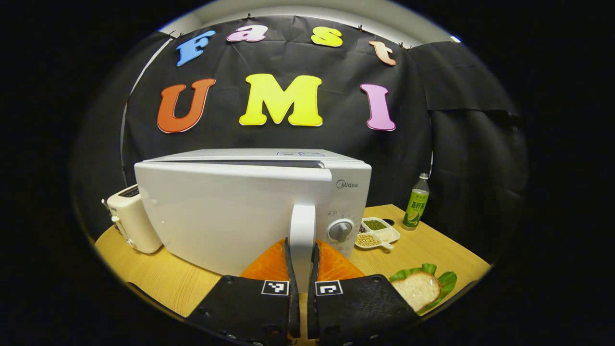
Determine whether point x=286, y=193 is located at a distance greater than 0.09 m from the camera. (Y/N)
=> Y
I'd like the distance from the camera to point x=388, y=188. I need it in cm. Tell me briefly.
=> The camera is separated from point x=388, y=188 by 69.3 cm.
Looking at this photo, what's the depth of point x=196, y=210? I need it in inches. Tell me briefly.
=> The estimated depth of point x=196, y=210 from the camera is 5.7 in.
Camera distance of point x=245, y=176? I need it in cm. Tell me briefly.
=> From where the picture was taken, point x=245, y=176 is about 13.6 cm away.
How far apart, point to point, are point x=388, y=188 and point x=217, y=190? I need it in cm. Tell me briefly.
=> The estimated distance from point x=217, y=190 to point x=388, y=188 is 75.5 cm.
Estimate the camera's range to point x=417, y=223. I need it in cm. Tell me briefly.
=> Point x=417, y=223 has a depth from the camera of 36.1 cm.
